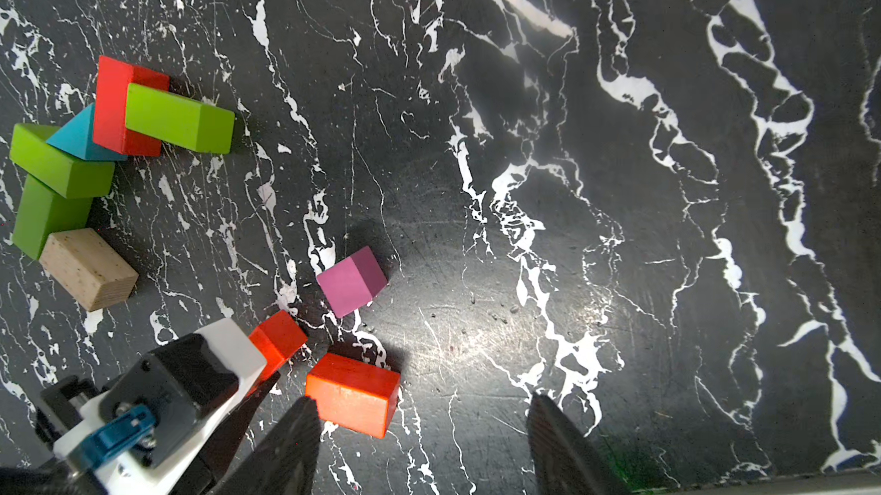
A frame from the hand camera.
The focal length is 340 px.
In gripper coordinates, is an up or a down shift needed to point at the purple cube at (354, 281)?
down
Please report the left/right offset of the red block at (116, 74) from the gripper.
left: 21.9 cm
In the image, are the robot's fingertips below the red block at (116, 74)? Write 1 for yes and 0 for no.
1
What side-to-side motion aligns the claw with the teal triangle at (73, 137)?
left: 26.5 cm
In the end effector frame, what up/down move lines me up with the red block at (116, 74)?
up: 6.9 cm
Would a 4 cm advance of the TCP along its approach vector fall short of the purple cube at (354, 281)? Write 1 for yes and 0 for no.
1
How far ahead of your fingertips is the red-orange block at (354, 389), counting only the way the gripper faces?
9.0 cm
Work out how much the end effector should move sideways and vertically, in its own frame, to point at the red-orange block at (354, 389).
left: 5.4 cm and down: 10.4 cm
